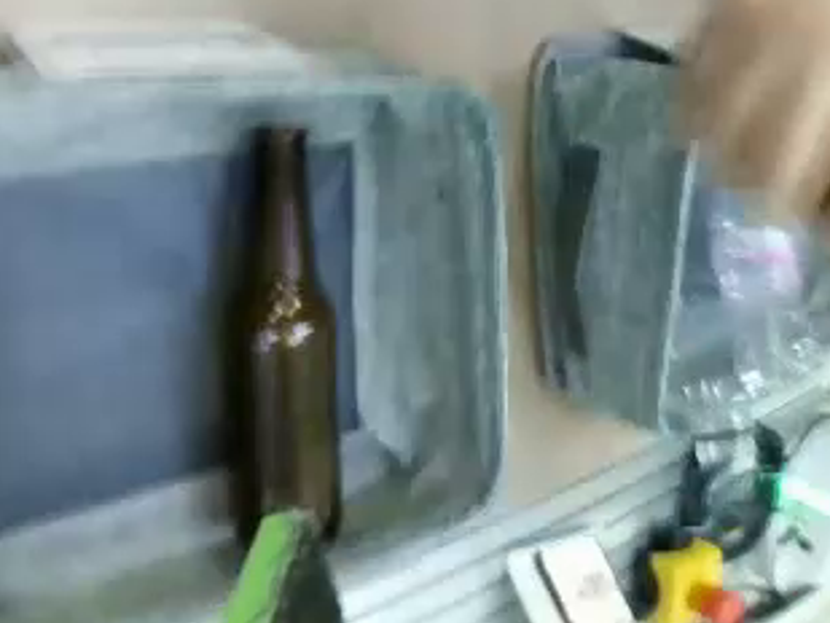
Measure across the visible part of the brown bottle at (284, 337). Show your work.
True size: about 4.2 cm
Edges: (243, 337), (334, 337)
Size in the image = 334 - 243 = 91 px
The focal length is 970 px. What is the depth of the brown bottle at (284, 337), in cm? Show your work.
Depth = focal length * true size / size in the image = 970 * 4.2 / 91 = 44.8 cm
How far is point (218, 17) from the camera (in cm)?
42.5
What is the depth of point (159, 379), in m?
0.426
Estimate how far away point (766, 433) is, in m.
1.027
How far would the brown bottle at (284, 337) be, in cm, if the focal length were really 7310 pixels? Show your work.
Depth = focal length * true size / size in the image = 7310 * 4.2 / 91 = 337.4 cm
